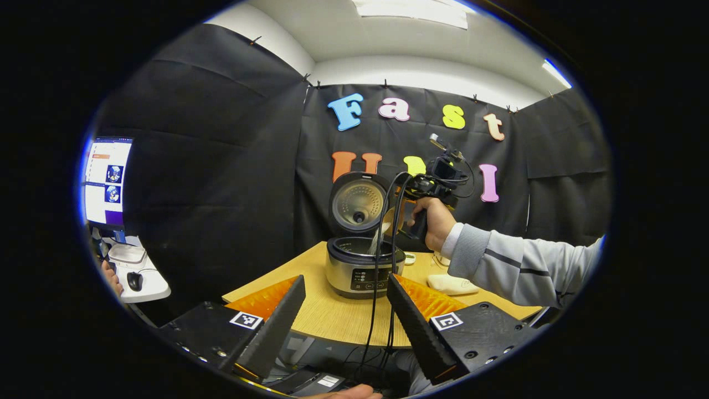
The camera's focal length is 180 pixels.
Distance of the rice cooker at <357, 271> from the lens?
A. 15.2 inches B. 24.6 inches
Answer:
A
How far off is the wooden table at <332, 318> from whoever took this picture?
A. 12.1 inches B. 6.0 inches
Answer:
A
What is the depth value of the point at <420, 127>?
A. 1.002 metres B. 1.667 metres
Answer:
A
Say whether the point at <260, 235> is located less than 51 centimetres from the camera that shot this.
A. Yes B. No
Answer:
B
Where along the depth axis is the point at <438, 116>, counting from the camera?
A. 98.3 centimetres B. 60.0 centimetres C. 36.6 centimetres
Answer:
A
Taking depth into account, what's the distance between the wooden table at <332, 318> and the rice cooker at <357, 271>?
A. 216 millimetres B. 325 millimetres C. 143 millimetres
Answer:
C
